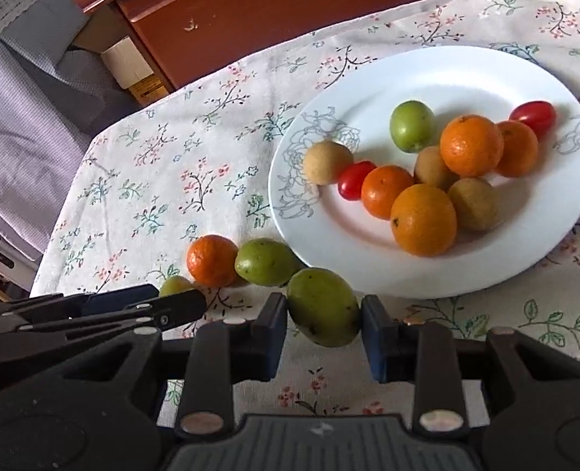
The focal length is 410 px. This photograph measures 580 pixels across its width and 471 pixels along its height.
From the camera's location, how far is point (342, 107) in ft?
0.93

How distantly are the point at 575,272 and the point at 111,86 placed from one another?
63.1 cm

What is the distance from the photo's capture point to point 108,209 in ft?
1.19

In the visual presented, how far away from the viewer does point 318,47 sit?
34.5cm

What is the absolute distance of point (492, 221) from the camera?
0.18 m

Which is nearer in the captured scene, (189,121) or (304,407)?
(304,407)

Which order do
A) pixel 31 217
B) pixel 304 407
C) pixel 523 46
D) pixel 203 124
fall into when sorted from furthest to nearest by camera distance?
1. pixel 31 217
2. pixel 203 124
3. pixel 523 46
4. pixel 304 407

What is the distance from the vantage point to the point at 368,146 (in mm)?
259

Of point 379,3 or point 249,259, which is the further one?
point 379,3

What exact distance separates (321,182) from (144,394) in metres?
0.19

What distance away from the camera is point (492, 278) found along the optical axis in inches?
6.58

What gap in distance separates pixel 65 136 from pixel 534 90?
59.1 centimetres

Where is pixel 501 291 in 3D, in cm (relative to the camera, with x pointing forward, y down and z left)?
(17.3, 2.8, -9.9)

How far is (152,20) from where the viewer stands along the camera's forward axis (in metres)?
0.35

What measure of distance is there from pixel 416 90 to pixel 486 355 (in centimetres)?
23.3

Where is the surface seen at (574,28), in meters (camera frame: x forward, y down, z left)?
(0.238, -0.165, -0.228)

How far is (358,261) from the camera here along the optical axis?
0.678ft

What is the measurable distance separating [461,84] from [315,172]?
0.410 ft

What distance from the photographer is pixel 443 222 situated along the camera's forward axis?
174 millimetres

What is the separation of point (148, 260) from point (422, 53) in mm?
262

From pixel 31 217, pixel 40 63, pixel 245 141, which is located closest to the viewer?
pixel 245 141

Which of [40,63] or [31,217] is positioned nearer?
[40,63]

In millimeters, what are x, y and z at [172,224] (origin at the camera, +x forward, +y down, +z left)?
(308, -8, 92)
